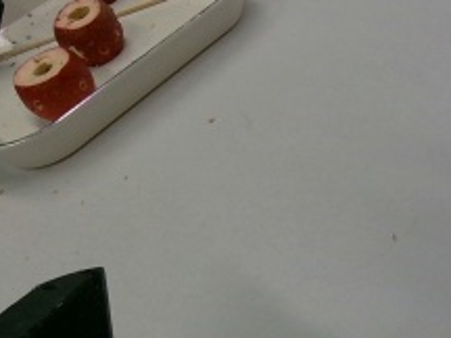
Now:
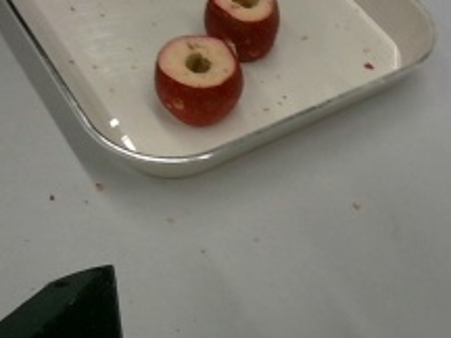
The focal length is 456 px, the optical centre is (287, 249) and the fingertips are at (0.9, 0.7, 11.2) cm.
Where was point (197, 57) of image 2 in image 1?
[42, 65]
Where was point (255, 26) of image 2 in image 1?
[90, 28]
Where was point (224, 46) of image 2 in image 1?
[62, 50]
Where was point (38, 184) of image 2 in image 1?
out of view
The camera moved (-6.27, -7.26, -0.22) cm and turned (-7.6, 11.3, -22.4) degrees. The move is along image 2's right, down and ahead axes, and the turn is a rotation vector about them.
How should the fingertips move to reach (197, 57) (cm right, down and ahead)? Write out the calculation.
Same point in image 1: (42, 65)
Lens distortion: small
Corrected for the turn = (42, 65) rotated by (7.6, -11.3, 22.4) degrees = (12, -158)
Parallax in y = -158 - 57 = -215 px
Pixels from centre = -158 - 249 = -407 px
Depth = (focal length · move down - pixels from centre · move ahead) / parallax = (456 · (-7.26) - (-407) · (-0.22)) / (-215) = (-3310.56 - 89.54) / (-215) = -3400.1 / (-215) = 15.8 cm
Right of the camera = (x - centre x) · depth / focal length = (197 - 287) · 15.8 / 456 = -3.1 cm
Down from the camera = (y - centre y) · depth / focal length = (57 - 249) · 15.8 / 456 = -6.7 cm
Offset = (right, down, depth) - fingertips = (-3.1, -6.7, 15.8) - (0.9, 0.7, 11.2) = (-4.0, -7.4, 4.6) cm
Is that point where the fingertips would close? no
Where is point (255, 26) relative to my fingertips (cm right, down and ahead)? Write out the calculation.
Same point in image 1: (90, 28)
Lens distortion: small
Corrected for the turn = (90, 28) rotated by (7.6, -11.3, 22.4) degrees = (87, -170)
Parallax in y = -170 - 26 = -196 px
Pixels from centre = -170 - 249 = -419 px
Depth = (focal length · move down - pixels from centre · move ahead) / parallax = (456 · (-7.26) - (-419) · (-0.22)) / (-196) = (-3310.56 - 92.18) / (-196) = -3402.74 / (-196) = 17.4 cm
Right of the camera = (x - centre x) · depth / focal length = (255 - 287) · 17.4 / 456 = -1.2 cm
Down from the camera = (y - centre y) · depth / focal length = (26 - 249) · 17.4 / 456 = -8.5 cm
Offset = (right, down, depth) - fingertips = (-1.2, -8.5, 17.4) - (0.9, 0.7, 11.2) = (-2.1, -9.2, 6.2) cm
Is that point where the fingertips would close? no
